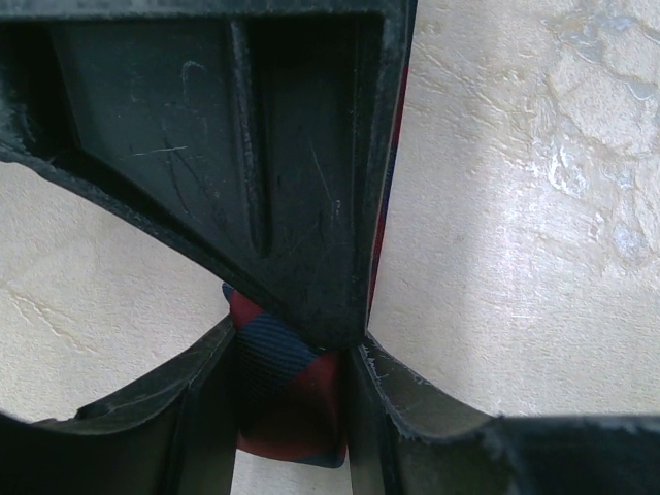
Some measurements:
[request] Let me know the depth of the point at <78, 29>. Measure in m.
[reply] 0.070 m.
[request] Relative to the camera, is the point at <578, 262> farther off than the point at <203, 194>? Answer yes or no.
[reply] Yes.
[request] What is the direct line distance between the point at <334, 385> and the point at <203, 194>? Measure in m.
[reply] 0.062 m.
